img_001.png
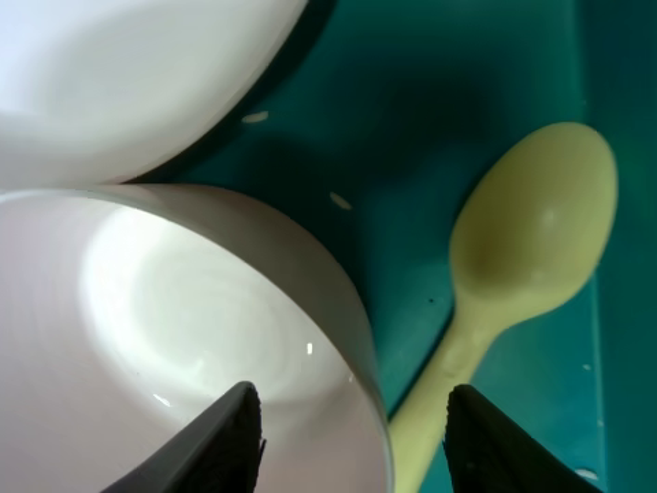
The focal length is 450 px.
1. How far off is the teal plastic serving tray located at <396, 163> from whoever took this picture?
110 mm
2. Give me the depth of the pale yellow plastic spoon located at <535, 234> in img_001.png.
101 mm
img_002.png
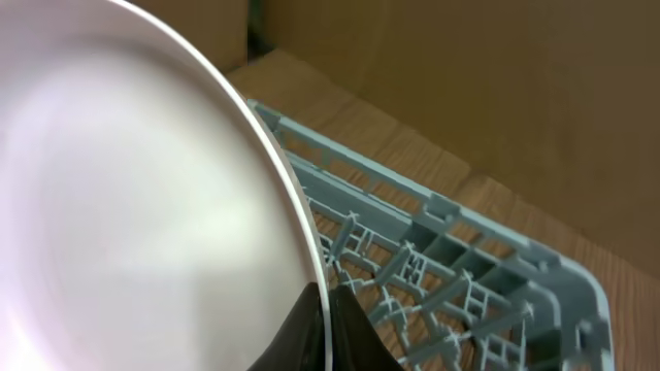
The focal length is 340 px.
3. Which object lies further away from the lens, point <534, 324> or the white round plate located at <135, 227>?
point <534, 324>
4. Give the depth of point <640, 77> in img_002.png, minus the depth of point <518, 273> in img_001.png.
214 mm
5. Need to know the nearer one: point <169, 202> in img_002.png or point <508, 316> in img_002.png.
point <169, 202> in img_002.png
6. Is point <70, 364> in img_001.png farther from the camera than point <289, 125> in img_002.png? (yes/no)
no
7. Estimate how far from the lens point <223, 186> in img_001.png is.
124 mm
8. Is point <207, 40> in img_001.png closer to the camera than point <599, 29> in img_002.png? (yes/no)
yes
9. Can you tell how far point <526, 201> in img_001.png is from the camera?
100 mm
